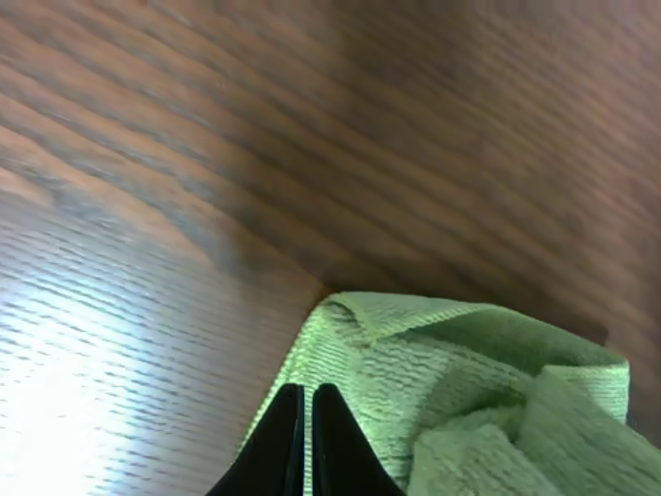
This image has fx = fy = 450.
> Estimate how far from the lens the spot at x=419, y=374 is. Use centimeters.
Relative to the camera, the spot at x=419, y=374 sits at a depth of 18.3 centimeters.
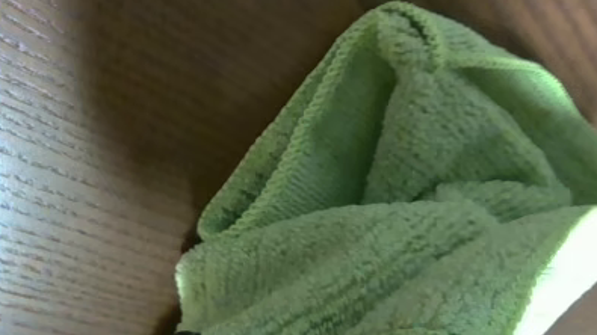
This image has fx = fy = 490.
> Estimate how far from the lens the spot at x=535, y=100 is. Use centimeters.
Relative to the camera, the spot at x=535, y=100 sits at a depth of 17.4 centimeters.
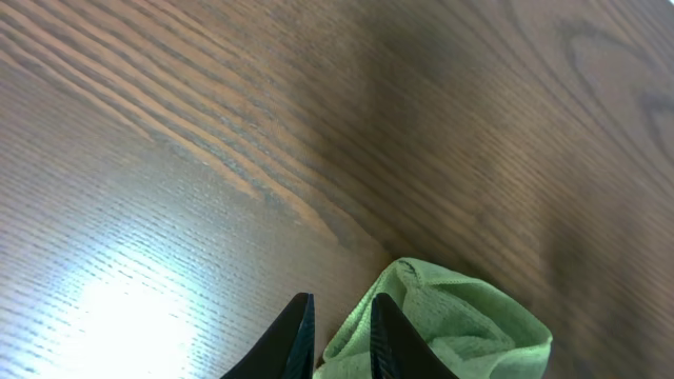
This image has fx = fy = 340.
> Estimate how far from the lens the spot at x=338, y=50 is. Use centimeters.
Relative to the camera, the spot at x=338, y=50 sits at a depth of 24.1 centimeters.
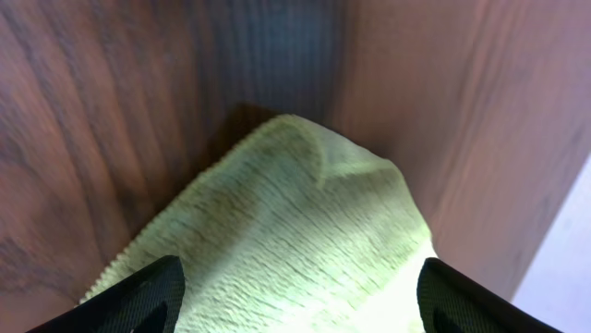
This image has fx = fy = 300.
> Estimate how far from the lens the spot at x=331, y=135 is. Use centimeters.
Relative to the camera, the spot at x=331, y=135 sits at a depth of 12.7 centimeters.
